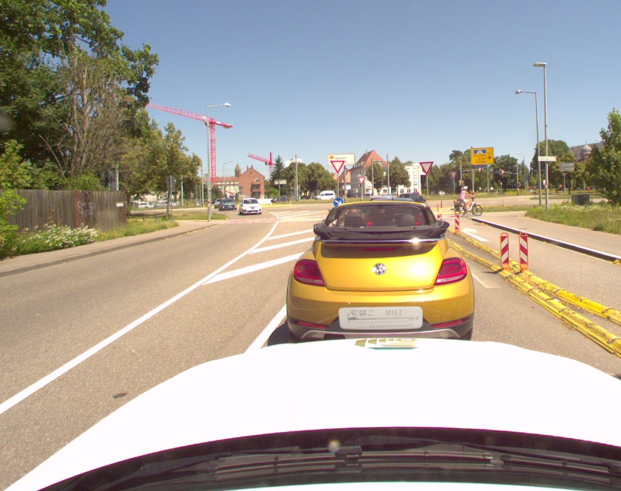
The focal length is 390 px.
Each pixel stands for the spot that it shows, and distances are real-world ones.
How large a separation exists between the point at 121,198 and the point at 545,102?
2167cm

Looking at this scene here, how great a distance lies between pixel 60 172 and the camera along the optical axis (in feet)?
61.8

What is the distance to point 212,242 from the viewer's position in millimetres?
15377

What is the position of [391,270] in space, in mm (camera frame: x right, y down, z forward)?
(735, 211, 3386)

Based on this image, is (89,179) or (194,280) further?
(89,179)

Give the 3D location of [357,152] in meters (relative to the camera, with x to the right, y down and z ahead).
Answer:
(3.24, -6.02, 24.95)

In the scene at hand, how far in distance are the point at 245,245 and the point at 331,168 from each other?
9140 mm

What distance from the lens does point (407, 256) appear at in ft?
11.3

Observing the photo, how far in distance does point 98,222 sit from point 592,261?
725 inches

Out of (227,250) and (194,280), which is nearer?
(194,280)

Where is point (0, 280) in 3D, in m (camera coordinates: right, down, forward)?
(-6.61, 0.63, 10.15)

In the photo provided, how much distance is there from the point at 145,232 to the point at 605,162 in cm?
2562

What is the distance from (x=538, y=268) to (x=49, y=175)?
17.9 metres

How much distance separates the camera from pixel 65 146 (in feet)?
63.5

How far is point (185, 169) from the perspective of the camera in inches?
1504

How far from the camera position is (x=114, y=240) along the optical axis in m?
17.3

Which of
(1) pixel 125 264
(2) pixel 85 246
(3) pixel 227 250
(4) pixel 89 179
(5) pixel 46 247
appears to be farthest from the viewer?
(4) pixel 89 179

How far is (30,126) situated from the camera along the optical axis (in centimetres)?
2096

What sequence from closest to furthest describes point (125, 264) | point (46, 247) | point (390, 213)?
point (390, 213) < point (125, 264) < point (46, 247)

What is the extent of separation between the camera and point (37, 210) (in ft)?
49.8

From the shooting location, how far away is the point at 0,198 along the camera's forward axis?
12.8 metres

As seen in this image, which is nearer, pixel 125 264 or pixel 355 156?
pixel 125 264

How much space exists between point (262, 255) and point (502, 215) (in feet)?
55.0
